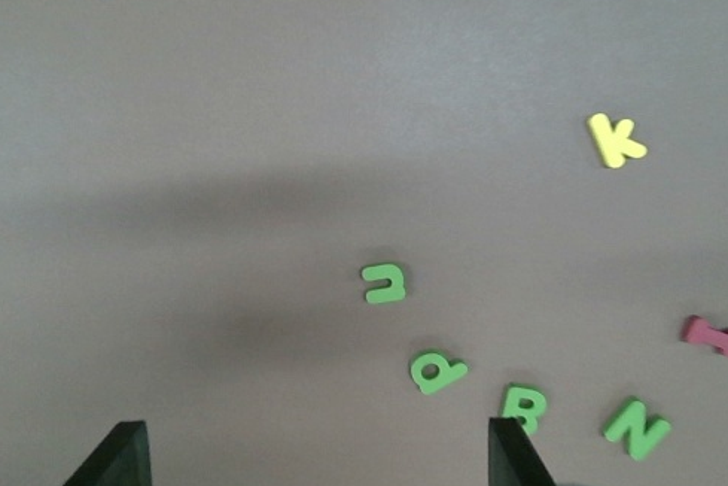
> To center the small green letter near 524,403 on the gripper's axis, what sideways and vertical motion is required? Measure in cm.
It's 11.9 centimeters to the right and 8.0 centimeters down.
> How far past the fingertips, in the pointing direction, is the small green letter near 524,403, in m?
That'd be 0.192 meters.
